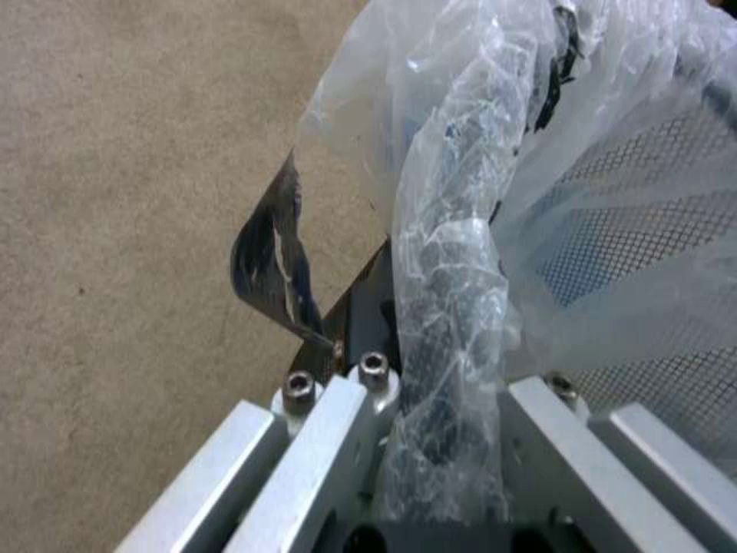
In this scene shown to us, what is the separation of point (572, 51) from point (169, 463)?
0.377m

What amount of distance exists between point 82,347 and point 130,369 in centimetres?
4.7

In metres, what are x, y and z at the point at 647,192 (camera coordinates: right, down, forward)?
(0.130, -0.030, 0.175)

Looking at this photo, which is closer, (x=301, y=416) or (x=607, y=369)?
(x=301, y=416)

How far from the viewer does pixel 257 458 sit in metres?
0.079

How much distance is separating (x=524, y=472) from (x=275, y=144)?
48.7 cm

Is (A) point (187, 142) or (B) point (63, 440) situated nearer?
(B) point (63, 440)

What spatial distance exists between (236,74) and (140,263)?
253mm

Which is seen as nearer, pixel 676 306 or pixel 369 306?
pixel 369 306

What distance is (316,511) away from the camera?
68mm

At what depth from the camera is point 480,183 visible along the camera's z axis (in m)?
0.103

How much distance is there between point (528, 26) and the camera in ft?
0.344

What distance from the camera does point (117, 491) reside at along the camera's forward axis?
322 mm

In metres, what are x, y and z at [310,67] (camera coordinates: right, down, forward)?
(-0.090, -0.244, 0.585)

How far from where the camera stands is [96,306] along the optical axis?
0.373 meters

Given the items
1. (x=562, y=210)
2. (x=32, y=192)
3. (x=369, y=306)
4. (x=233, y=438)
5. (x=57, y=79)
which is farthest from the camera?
(x=57, y=79)

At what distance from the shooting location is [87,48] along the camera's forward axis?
0.485m

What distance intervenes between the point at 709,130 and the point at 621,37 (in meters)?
0.071

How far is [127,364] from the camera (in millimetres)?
361

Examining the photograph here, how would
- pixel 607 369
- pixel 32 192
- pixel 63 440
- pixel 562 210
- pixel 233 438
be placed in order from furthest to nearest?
pixel 32 192
pixel 63 440
pixel 607 369
pixel 562 210
pixel 233 438

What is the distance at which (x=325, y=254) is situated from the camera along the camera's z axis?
47.0 cm

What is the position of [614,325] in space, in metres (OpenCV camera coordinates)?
(0.133, 0.019, 0.203)

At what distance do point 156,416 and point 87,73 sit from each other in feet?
1.151
